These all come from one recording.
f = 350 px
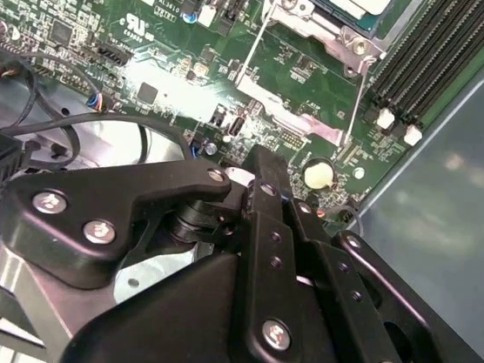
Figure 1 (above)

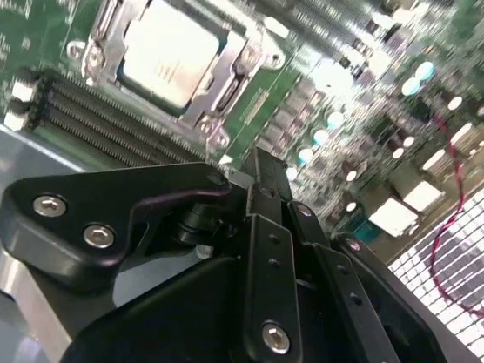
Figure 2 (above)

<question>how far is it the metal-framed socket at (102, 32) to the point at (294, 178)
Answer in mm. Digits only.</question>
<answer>135</answer>
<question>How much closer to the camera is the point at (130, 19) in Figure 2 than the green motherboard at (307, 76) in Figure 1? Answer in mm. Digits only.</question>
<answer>34</answer>
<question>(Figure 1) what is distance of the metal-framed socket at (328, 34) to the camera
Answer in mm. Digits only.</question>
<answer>191</answer>
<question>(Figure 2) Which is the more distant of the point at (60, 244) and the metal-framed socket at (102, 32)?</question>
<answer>metal-framed socket at (102, 32)</answer>
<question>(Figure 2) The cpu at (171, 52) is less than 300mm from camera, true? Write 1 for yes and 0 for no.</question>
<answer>1</answer>
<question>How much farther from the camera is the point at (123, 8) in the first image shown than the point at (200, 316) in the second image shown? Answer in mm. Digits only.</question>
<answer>125</answer>
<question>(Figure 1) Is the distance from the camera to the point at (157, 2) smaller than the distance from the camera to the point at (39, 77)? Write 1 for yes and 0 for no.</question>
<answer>1</answer>
